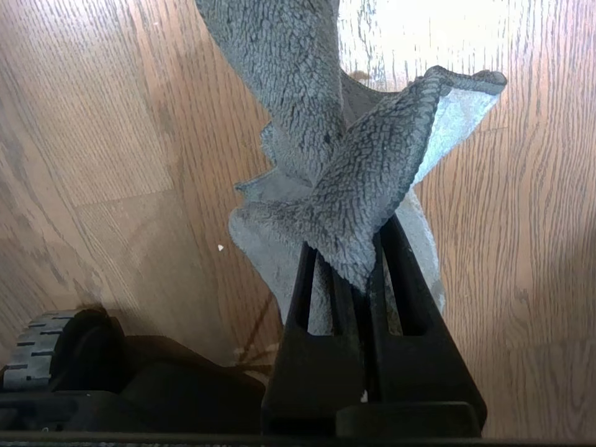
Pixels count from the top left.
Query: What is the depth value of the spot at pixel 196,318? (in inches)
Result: 21.2
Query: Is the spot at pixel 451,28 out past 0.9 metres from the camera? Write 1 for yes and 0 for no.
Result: 0
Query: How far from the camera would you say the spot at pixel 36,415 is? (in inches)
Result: 14.1
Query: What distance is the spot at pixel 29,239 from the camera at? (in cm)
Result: 50.2
